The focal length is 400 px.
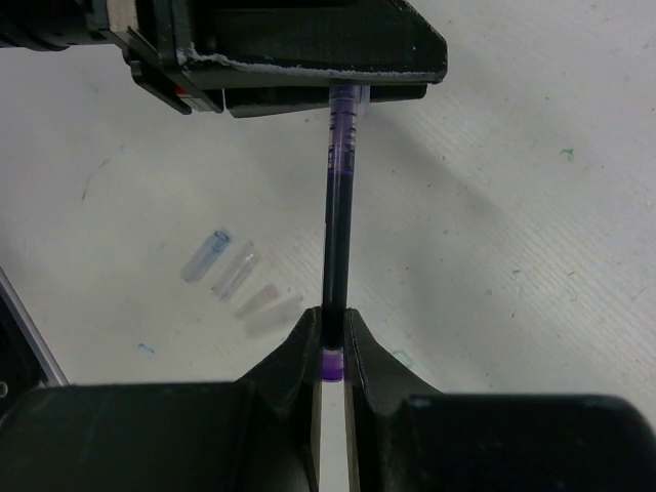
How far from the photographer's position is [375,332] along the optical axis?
0.246 m

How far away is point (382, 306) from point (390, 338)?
0.064 ft

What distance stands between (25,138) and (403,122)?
35.3 cm

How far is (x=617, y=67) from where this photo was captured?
21.2 cm

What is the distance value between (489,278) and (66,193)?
348mm

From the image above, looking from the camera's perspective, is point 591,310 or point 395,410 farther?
point 591,310

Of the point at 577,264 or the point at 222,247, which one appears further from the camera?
the point at 222,247

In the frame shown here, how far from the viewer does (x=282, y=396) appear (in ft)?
0.242

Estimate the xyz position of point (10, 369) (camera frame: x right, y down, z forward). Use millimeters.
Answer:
(-274, 99, 335)

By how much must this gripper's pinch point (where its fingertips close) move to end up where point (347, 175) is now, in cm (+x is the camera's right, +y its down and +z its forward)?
(0.6, -4.5, -0.6)

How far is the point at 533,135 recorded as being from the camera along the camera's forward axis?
0.223 metres

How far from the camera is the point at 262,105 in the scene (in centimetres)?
15.3

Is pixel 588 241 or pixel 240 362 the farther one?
pixel 240 362

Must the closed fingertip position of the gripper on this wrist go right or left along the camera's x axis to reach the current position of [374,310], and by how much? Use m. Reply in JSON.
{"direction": "right", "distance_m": 0.025}

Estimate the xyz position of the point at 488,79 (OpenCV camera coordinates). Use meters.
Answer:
(0.089, -0.101, 0.233)

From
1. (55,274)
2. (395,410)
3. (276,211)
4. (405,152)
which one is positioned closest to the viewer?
(395,410)

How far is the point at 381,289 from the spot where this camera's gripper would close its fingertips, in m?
0.102

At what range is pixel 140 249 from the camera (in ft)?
1.027

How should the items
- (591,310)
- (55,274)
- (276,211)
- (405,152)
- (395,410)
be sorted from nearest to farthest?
(395,410), (591,310), (405,152), (276,211), (55,274)

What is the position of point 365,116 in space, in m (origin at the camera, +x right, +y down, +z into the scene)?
(0.019, -0.087, 0.257)

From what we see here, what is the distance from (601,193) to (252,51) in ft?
0.625

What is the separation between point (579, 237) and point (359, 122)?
0.145 m

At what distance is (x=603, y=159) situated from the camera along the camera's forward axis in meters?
0.211

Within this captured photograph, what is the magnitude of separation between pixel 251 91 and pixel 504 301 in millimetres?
169

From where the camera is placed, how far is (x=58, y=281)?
342mm

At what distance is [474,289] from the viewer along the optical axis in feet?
0.750

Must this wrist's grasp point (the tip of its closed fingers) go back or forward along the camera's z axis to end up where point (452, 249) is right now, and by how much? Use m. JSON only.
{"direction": "forward", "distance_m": 0.085}
